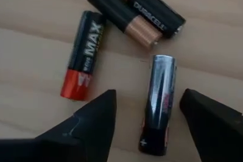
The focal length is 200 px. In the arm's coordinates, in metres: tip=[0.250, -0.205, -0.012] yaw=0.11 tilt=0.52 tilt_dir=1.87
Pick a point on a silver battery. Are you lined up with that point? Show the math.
Silver battery: pixel (158, 103)
Spot straight below the gripper: (151, 97)
Offset right in the picture ≈ 0.004 m
Offset up in the picture ≈ -0.002 m
Picture right, in the arm's axes = (cos(yaw), sin(yaw)) = (cos(0.11), sin(0.11)) = (0.994, 0.110)
Picture up, in the arm's axes = (-sin(yaw), cos(yaw)) = (-0.110, 0.994)
Move = offset right · picture right + offset up · picture up = 0.004 · (0.994, 0.110) + (-0.002) · (-0.110, 0.994) = (0.004, -0.002) m
Goal = tip + move = (0.250, -0.205) + (0.004, -0.002) = (0.254, -0.207) m
Distance to move = √(0.004² + (-0.002)²) = 0.004 m
Lined up (within 0.02 m)? 0.004 < 0.02, so yes
